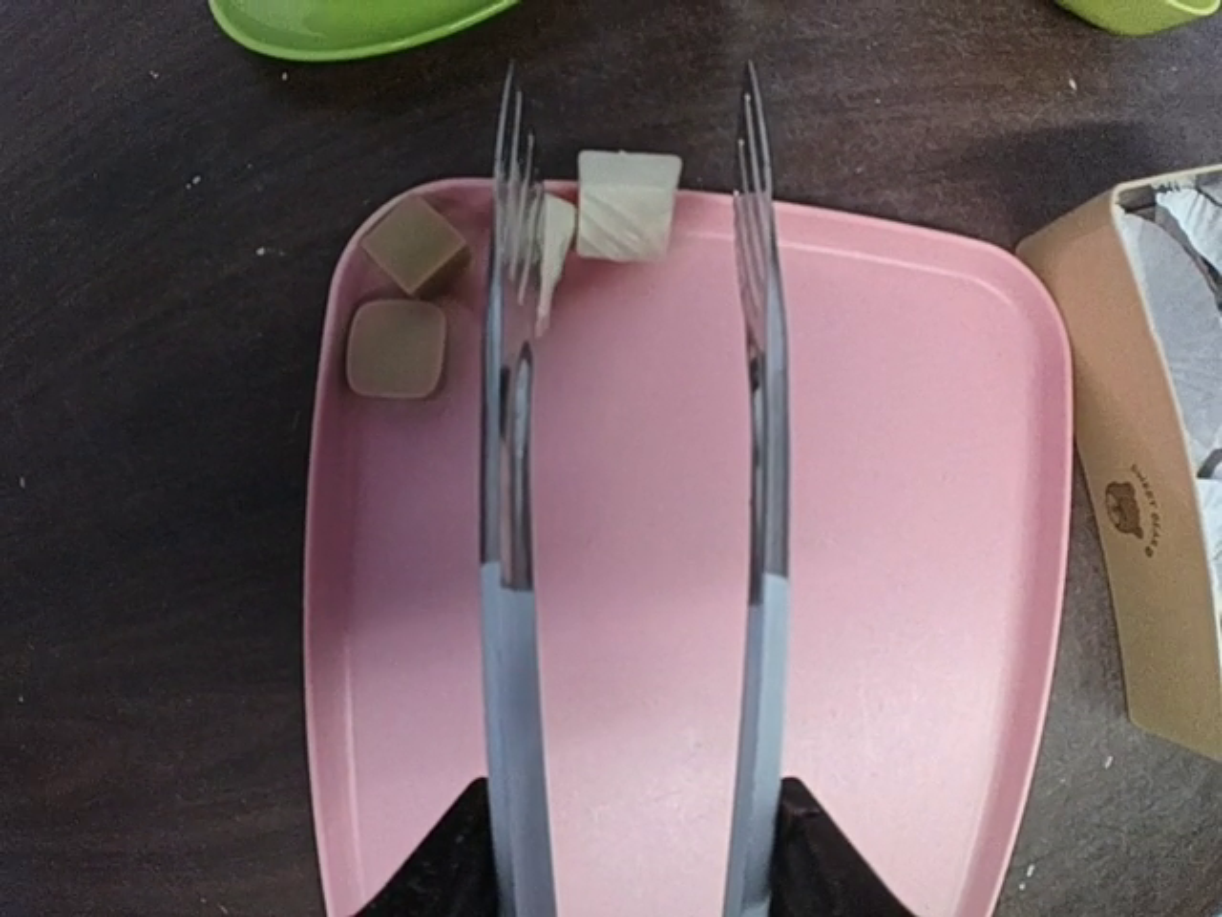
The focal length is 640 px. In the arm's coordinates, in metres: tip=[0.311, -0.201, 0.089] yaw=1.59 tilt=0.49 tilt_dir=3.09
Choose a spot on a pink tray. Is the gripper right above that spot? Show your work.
Pink tray: pixel (927, 342)
Where the gripper would land: (623, 685)
Offset right in the image ≈ 0.091 m
Offset up in the image ≈ 0.098 m
Image right, in the arm's axes = (cos(yaw), sin(yaw)) = (cos(1.59), sin(1.59)) = (-0.019, 1.000)
Image up, in the arm's axes = (-sin(yaw), cos(yaw)) = (-1.000, -0.019)
Move = offset right · image right + offset up · image up = 0.091 · (-0.019, 1.000) + 0.098 · (-1.000, -0.019) = (-0.100, 0.089) m
New position = tip + move = (0.311, -0.201) + (-0.100, 0.089) = (0.211, -0.112) m
Distance to move = √((-0.100)² + 0.089²) = 0.134 m
Lined up (within 0.02 m)? 0.134 ≥ 0.02, so no
